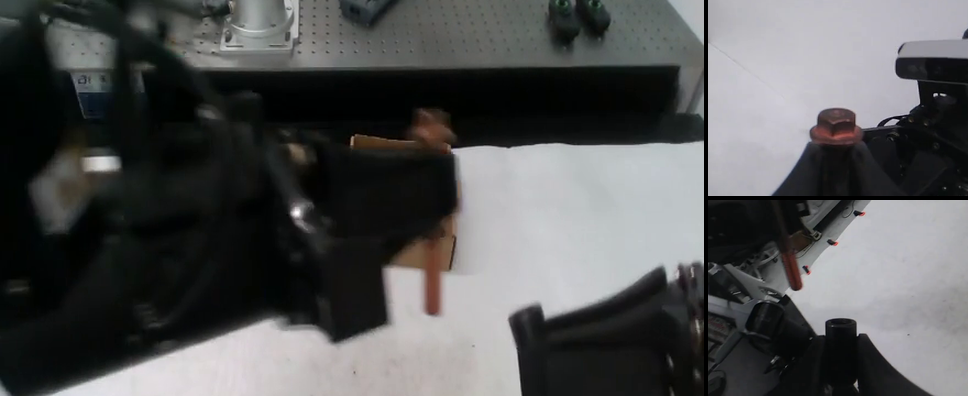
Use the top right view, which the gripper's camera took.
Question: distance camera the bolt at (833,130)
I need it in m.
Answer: 0.106 m or so.

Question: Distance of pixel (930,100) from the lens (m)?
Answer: Maybe 0.243 m.

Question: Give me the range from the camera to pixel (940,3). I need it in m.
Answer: About 0.586 m from the camera.

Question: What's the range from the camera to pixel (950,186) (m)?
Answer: The depth is 0.199 m.

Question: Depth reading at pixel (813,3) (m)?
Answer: Pixel (813,3) sits about 0.676 m away.

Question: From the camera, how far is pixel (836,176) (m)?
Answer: Close to 0.109 m.

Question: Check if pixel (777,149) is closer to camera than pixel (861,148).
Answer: No.

